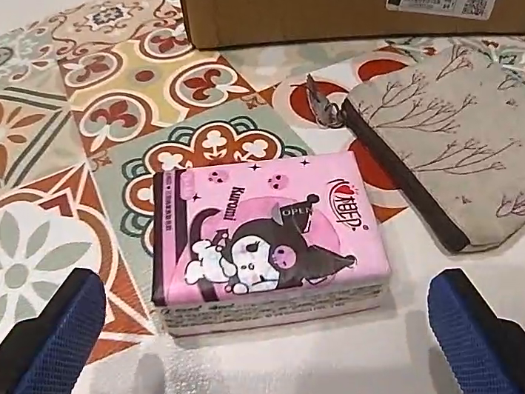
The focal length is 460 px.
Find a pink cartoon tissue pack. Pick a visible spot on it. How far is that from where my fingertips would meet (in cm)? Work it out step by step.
Where the fingertips would meet: at (265, 270), depth ≈ 13.1 cm
Pink cartoon tissue pack: at (278, 241), depth ≈ 13.3 cm
Forward = object depth - fingertip depth = 13.3 - 13.1 = 0.2 cm
Right of the fingertips ≈ 0.4 cm
Down from the fingertips ≈ -0.8 cm
Distance = sqrt(forward^2 + right^2 + down^2) = sqrt(0.2^2 + 0.4^2 + (-0.8)^2) = 0.9 cm
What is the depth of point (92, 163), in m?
0.201
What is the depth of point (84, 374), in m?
0.130
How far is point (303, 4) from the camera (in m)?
0.245
